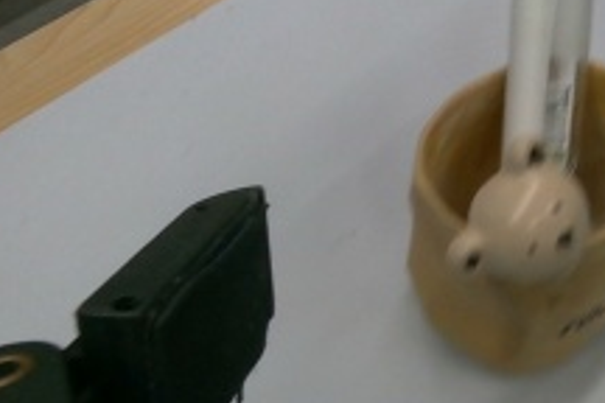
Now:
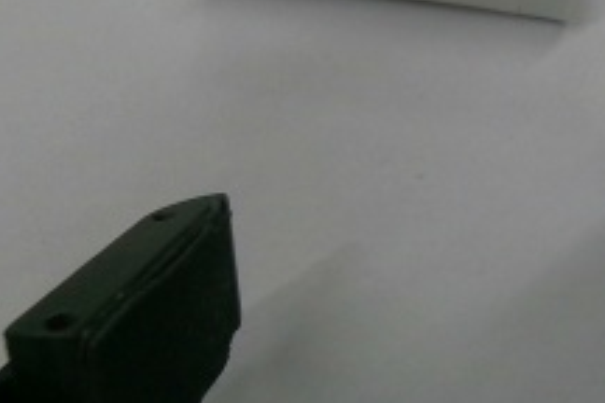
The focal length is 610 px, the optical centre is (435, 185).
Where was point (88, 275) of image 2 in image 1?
on the gripper
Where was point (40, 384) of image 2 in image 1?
on the gripper
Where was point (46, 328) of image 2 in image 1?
on the gripper
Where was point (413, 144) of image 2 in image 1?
out of view
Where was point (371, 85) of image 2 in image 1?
out of view
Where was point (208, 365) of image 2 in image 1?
on the gripper
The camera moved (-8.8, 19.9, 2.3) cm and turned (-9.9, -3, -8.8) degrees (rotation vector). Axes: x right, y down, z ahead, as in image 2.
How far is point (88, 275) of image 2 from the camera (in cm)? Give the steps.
Same point in image 1: it moves with the camera, so can't triangulate
Depth by eye ≈ 6.8 cm
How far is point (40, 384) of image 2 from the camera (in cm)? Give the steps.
Same point in image 1: it moves with the camera, so can't triangulate
Depth by eye ≈ 5.9 cm
